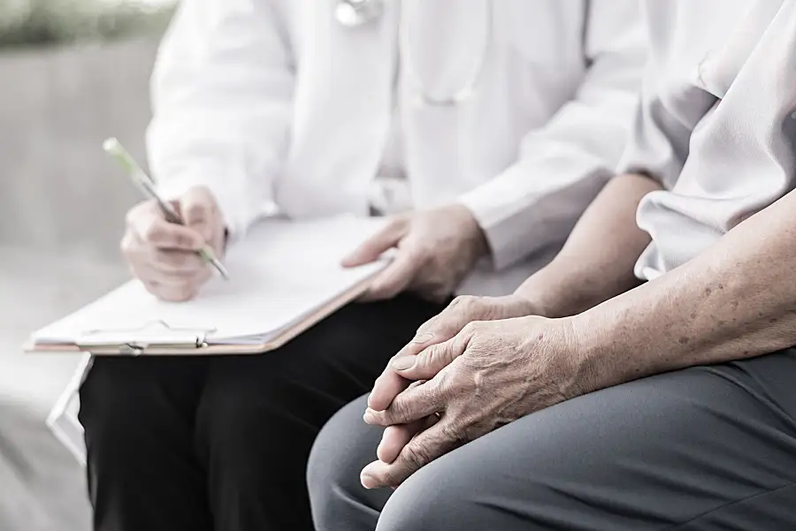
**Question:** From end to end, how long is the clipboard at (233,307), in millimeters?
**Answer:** 295 mm

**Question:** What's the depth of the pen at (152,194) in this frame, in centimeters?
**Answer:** 127.6 cm

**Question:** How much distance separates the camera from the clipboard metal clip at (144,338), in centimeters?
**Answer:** 118.5 cm

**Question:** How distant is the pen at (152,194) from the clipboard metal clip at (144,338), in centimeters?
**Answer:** 14.5 cm

